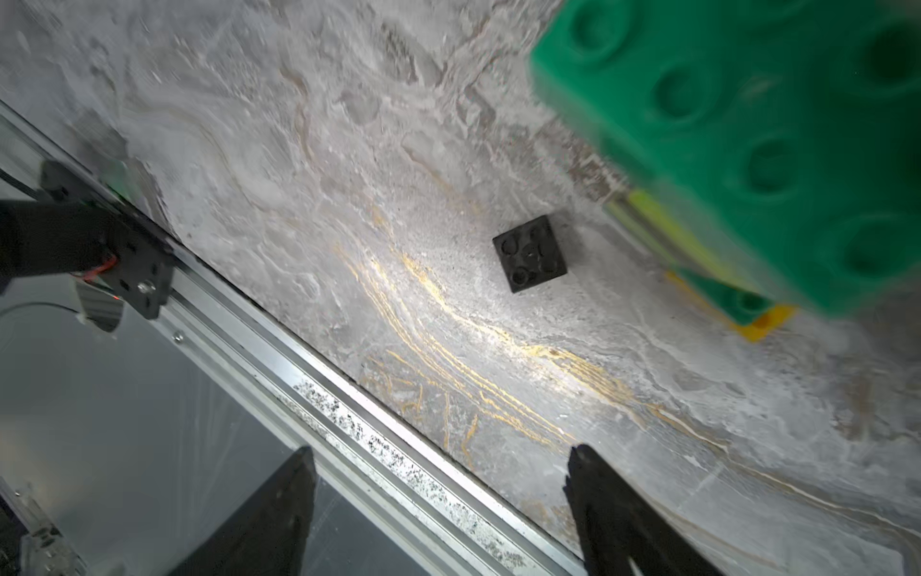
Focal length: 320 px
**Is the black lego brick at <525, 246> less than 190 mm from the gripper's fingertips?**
Yes.

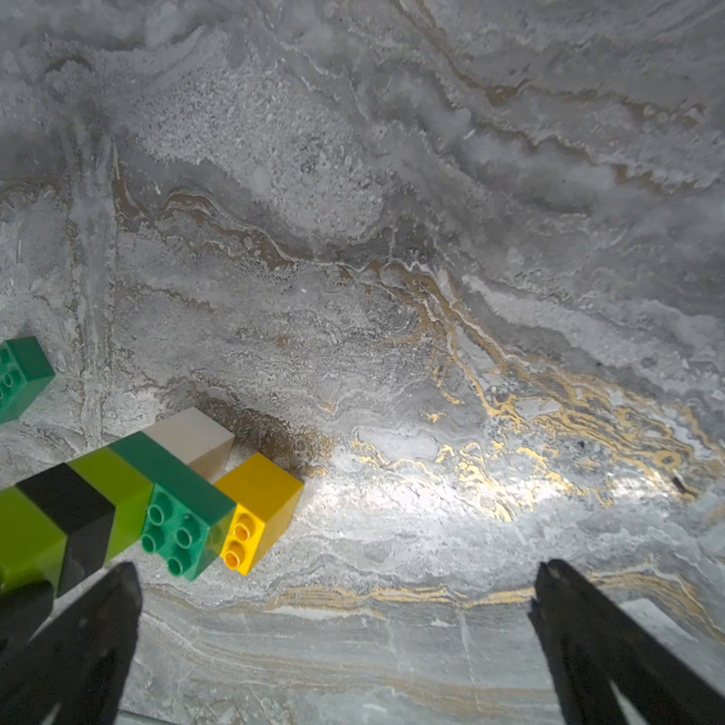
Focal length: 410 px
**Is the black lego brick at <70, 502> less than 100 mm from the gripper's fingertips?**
No.

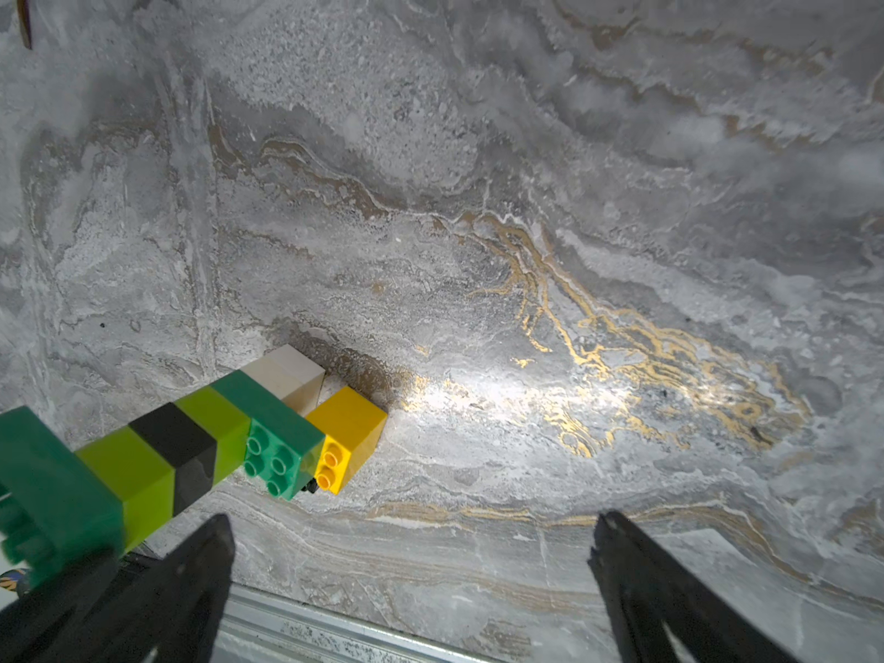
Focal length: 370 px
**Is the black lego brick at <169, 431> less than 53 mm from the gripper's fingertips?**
No.

